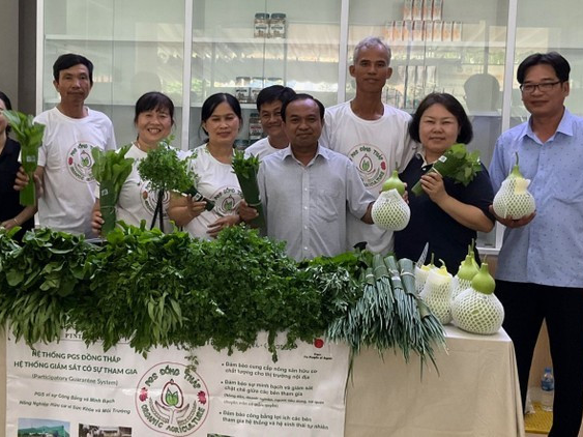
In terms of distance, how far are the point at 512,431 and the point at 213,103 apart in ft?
5.32

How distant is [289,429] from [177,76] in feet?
9.14

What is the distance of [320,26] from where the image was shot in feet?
14.0

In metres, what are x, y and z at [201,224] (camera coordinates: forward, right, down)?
(2.74, -0.36, 0.02)

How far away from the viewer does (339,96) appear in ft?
13.3

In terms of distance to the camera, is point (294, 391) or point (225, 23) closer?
point (294, 391)

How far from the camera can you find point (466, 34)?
4161 mm

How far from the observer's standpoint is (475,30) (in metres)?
4.16

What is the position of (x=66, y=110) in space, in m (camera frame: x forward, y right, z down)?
(3.15, -1.04, -0.50)

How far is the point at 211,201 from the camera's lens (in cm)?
260

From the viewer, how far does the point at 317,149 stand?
272 centimetres

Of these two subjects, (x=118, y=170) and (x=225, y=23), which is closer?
(x=118, y=170)

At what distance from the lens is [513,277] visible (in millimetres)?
2812

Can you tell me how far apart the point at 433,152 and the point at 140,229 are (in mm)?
1182

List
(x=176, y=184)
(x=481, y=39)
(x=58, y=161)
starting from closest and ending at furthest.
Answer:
1. (x=176, y=184)
2. (x=58, y=161)
3. (x=481, y=39)

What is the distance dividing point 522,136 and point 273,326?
4.73ft

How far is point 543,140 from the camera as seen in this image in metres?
2.78

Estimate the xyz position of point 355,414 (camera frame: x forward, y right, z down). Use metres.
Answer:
(2.00, 0.18, 0.56)

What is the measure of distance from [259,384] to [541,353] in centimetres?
236

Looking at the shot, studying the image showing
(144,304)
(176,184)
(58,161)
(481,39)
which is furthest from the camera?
(481,39)

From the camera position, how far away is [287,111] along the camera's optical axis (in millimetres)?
2683

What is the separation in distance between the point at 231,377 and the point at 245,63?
2707 mm
